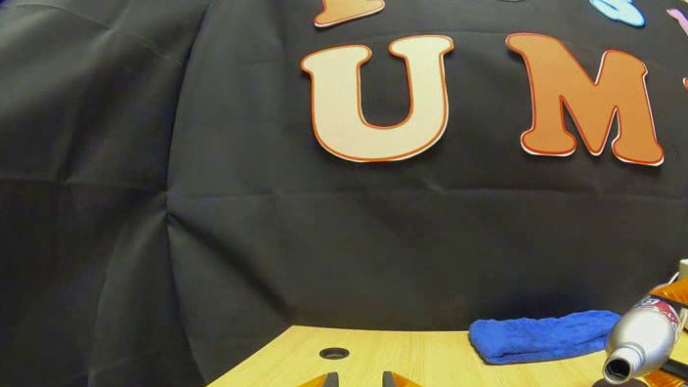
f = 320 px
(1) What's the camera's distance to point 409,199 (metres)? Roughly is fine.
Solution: About 0.61 metres
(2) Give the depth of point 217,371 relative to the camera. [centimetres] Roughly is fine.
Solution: About 62 centimetres
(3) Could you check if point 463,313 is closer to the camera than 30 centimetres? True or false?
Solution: False
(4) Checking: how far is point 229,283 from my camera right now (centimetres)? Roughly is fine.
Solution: About 65 centimetres
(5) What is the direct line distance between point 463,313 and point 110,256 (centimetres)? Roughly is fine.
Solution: About 71 centimetres
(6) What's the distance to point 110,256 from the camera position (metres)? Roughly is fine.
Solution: About 0.45 metres
